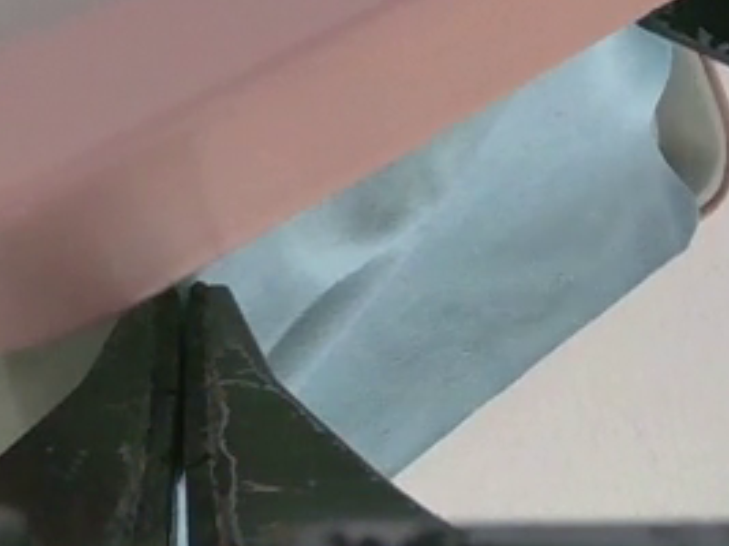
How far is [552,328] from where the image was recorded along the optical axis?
22.6 centimetres

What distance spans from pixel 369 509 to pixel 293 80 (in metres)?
0.042

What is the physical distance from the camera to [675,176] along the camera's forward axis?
237mm

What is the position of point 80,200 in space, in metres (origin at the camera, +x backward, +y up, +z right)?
(-0.097, 0.006, -0.024)

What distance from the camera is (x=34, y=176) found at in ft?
0.318

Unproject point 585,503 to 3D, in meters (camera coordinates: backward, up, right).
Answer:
(-0.239, -0.044, 0.041)

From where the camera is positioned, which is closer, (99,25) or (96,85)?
(96,85)

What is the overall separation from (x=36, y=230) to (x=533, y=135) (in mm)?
122

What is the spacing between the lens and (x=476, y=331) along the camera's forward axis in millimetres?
210

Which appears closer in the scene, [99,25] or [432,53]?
[432,53]

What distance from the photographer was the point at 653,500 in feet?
0.816

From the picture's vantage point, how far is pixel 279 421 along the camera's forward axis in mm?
99

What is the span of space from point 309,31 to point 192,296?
0.121 feet

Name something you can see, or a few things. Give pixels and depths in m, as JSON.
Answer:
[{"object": "pink case", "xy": [402, 34], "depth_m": 0.113}]

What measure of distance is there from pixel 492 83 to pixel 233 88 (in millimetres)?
29

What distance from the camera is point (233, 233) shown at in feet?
0.344

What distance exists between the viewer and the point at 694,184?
0.797 feet
